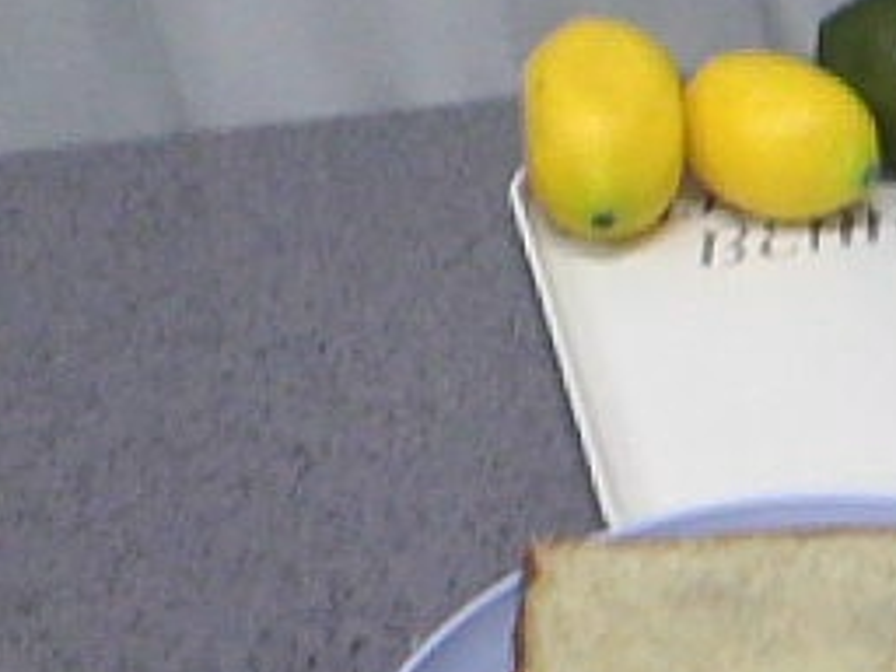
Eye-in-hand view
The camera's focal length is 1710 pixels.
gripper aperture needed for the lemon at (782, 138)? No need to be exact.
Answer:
67 millimeters
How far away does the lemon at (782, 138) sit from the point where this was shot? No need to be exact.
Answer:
595 millimeters
